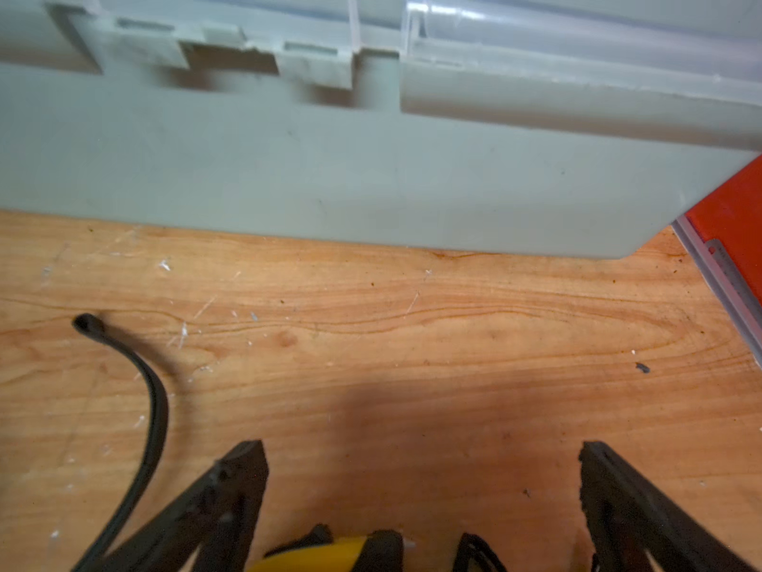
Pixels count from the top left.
Q1. Which way and how far, horizontally and vertically, to line the fingers up with the grey case near [325, 164]?
A1. Move 4.3 centimetres to the left and 6.8 centimetres up.

Q2. I need the distance between the fingertips and the black strap near [159, 412].
A2. Around 11.4 centimetres to the black strap near [159, 412].

Q3. How far ahead along the tool axis is the grey case near [325, 164] from the TCP?
A3. Around 7.5 centimetres forward.

